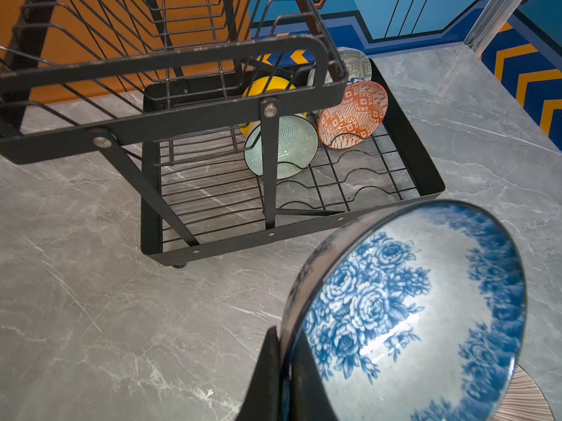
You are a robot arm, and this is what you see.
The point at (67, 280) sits 13 inches from the camera.
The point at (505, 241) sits 4 inches from the camera.
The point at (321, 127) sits 16 inches from the camera.
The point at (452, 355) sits 5 inches from the camera.
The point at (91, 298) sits 13 inches from the camera.
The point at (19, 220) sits 15 inches from the camera.
